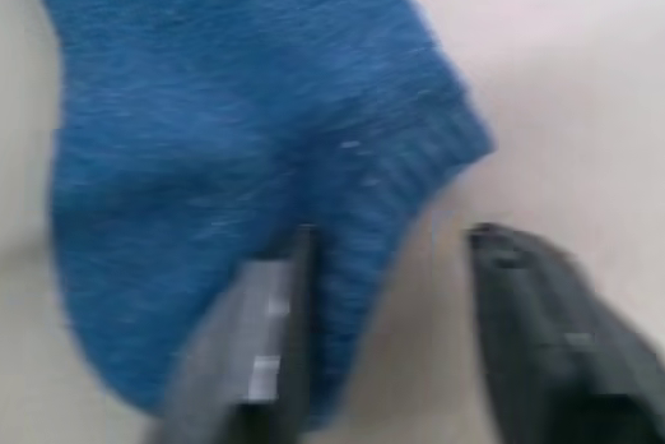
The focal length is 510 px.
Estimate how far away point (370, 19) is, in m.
0.104
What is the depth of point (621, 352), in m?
0.064
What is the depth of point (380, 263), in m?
0.090
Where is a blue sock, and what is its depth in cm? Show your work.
Pixel: (261, 87)
Opposite edges: (54, 165), (467, 109)
Size in the image = √((467 − 54)² + (165 − 109)²) = 417 px
Real size ≈ 8.2 cm
Depth = focal length × real size / size in the image = 510 × 8.2 / 417 = 10.0 cm
